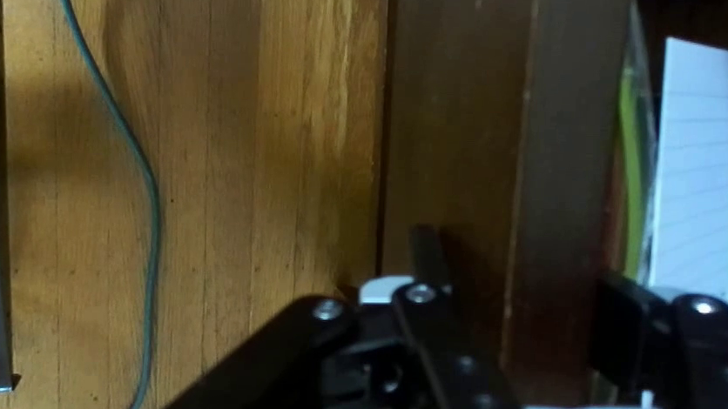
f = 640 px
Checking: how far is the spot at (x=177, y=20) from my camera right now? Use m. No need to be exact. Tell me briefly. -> The camera is 0.69 m from the spot at (x=177, y=20).
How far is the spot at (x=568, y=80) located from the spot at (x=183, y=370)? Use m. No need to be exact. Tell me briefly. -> Looks like 0.74 m.
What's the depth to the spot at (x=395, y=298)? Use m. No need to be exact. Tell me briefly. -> Approximately 0.13 m.
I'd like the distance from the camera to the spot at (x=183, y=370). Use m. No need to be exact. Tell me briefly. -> 0.77 m from the camera.
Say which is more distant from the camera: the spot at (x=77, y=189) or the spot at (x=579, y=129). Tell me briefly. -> I think the spot at (x=77, y=189).
